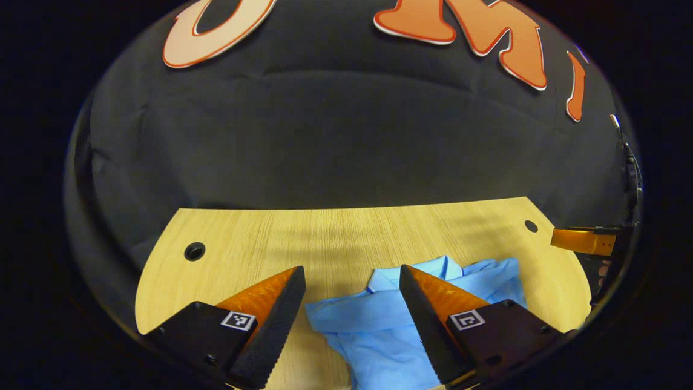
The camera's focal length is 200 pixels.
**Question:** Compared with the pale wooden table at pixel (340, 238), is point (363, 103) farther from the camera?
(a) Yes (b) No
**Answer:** (b) No

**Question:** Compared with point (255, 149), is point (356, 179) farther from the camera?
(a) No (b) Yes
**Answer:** (b) Yes

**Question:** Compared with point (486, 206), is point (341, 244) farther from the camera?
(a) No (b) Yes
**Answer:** (a) No

